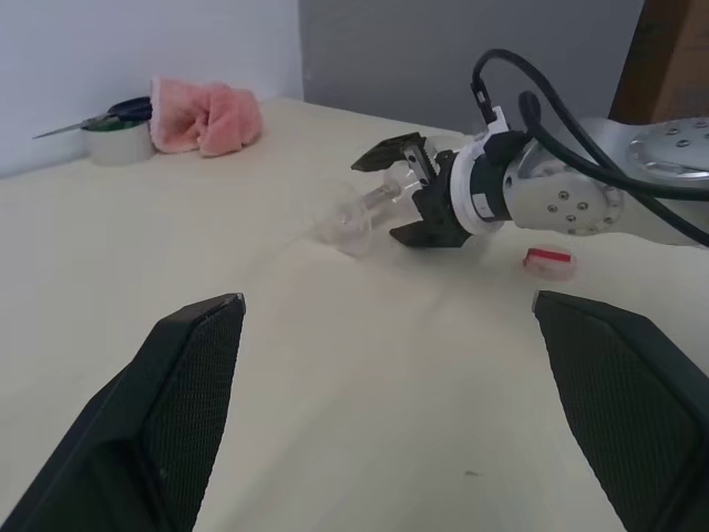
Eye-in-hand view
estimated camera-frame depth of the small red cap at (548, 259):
348 mm
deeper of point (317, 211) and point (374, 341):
point (317, 211)
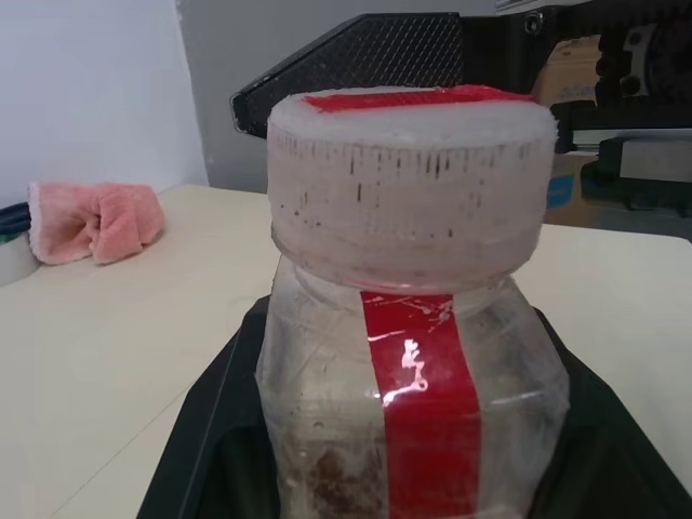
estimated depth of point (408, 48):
90 mm
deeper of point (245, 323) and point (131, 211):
point (131, 211)
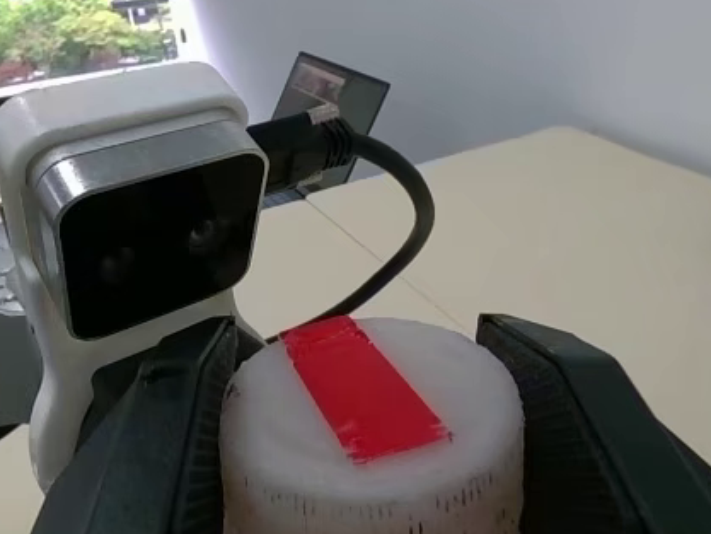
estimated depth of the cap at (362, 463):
72 mm
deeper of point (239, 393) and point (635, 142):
point (635, 142)
